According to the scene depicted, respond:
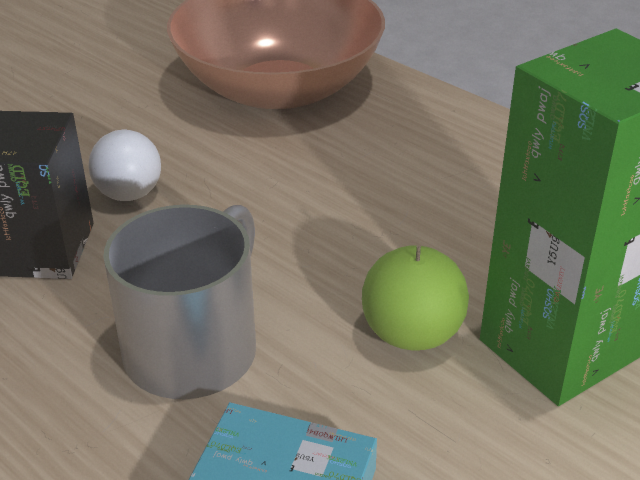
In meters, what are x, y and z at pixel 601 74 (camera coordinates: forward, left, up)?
(0.490, -0.140, 0.083)

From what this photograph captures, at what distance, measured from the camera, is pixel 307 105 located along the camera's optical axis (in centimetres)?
84.6

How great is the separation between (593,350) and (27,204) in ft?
1.182

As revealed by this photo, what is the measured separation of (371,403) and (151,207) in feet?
0.818

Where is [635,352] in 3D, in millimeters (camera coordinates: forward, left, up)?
(596, -192, -68)

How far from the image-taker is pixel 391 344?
59.7 cm

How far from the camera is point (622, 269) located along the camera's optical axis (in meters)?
0.531

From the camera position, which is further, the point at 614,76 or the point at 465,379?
the point at 465,379

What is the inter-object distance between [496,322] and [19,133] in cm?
32.6

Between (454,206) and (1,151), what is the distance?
0.322 metres

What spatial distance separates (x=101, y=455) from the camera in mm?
547

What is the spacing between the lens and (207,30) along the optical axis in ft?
2.906

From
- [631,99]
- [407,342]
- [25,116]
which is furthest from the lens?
[25,116]

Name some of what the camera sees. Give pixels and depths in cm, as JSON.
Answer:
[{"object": "box", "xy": [569, 219], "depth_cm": 50.6}, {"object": "ball", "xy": [124, 165], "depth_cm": 70.1}]

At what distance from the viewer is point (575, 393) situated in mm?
577

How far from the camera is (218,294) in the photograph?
21.30 inches

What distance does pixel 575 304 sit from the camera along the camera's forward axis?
52.7cm
